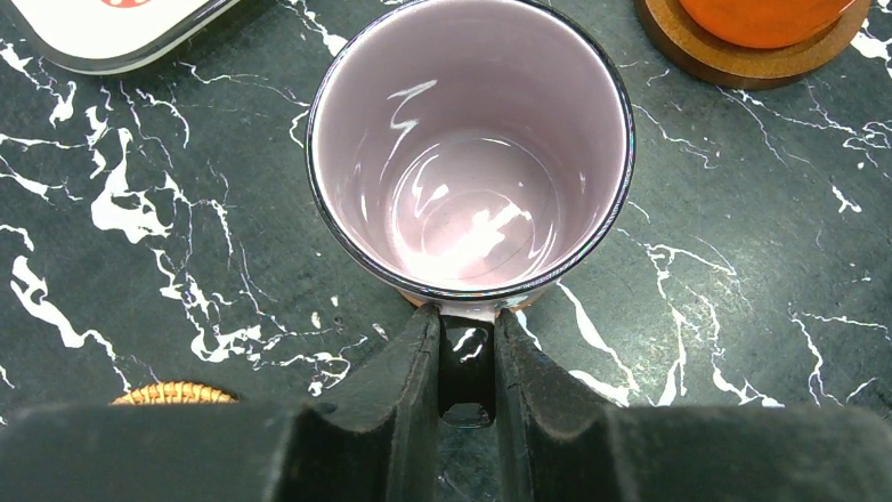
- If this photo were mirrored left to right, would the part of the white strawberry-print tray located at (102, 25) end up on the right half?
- yes
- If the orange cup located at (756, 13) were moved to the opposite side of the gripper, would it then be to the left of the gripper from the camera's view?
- yes
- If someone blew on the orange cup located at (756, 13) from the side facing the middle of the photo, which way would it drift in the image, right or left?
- right
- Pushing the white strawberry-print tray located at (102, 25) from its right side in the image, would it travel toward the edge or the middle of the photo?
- the edge
